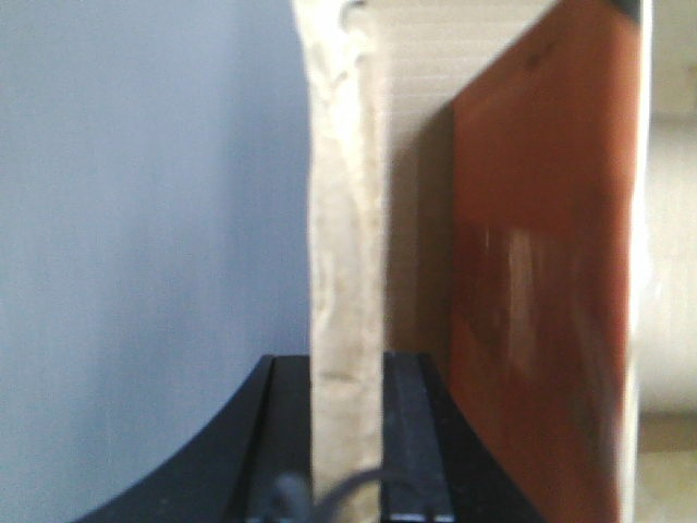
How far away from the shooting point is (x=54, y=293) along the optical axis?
0.365m

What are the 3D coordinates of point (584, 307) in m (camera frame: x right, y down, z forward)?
(0.048, 0.014, 0.106)

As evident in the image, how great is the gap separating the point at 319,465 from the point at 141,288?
32.4 cm

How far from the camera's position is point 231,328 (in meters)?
0.367

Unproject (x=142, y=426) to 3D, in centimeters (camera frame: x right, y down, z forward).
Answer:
(-12.7, 12.3, 35.7)

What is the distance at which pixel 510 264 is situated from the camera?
0.147 metres

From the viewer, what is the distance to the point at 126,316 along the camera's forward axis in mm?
367

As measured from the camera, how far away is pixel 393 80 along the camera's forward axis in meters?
0.237

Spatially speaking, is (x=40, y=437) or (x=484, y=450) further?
(x=40, y=437)

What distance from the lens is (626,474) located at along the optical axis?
0.098 metres

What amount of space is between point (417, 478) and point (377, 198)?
38 mm

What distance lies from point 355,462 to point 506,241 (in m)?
0.095

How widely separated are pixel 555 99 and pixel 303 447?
90 millimetres

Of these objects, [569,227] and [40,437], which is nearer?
[569,227]

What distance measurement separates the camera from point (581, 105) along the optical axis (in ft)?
0.352

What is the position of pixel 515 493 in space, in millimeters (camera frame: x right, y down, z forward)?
(24, 33, 72)

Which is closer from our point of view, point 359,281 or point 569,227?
point 359,281

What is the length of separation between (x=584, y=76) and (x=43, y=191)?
0.373 metres

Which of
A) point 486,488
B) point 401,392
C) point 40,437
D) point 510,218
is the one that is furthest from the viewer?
point 40,437

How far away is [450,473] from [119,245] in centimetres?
34.3

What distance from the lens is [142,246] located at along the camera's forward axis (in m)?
0.375

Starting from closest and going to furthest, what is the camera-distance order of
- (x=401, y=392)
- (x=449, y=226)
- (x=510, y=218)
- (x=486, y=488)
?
(x=486, y=488) → (x=401, y=392) → (x=510, y=218) → (x=449, y=226)

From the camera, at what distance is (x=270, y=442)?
84 mm
